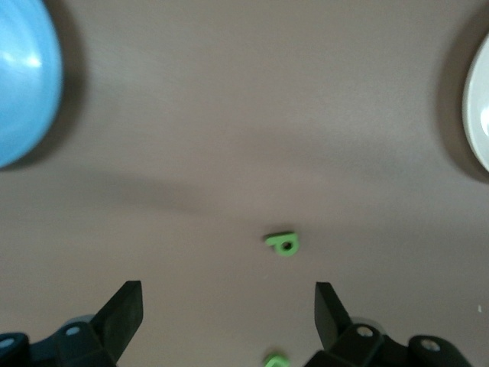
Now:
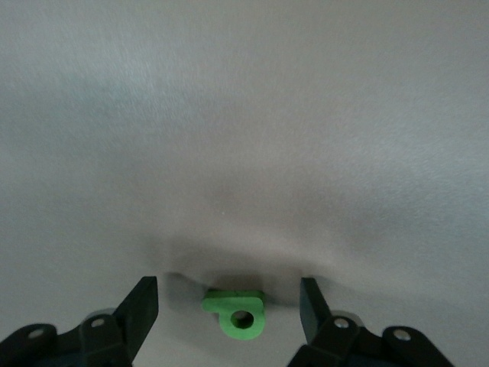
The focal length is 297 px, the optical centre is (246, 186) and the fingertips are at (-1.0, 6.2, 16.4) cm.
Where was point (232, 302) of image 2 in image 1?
[282, 237]
